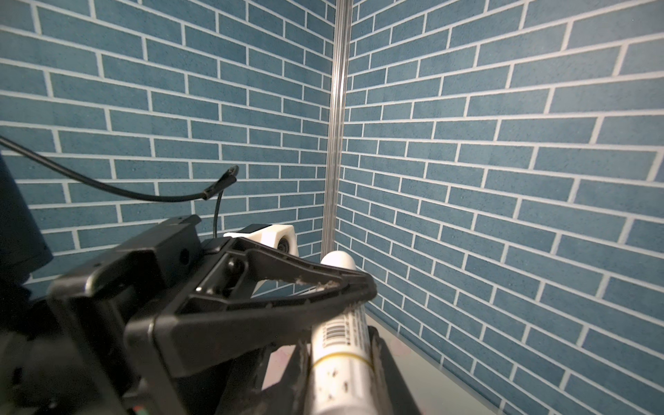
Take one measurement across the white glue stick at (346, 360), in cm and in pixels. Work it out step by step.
True size ≈ 2.1 cm
Endpoints: (311, 360), (370, 360)
Size in pixels = 370 - 311 = 59 px
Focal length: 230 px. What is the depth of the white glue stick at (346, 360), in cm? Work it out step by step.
Distance = focal length × true size / size in pixels = 230 × 2.1 / 59 = 8.2 cm
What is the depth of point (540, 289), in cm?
40.2
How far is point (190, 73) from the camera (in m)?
0.484
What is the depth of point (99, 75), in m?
0.404
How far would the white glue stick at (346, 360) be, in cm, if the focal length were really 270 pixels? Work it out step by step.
Distance = focal length × true size / size in pixels = 270 × 2.1 / 59 = 9.6 cm
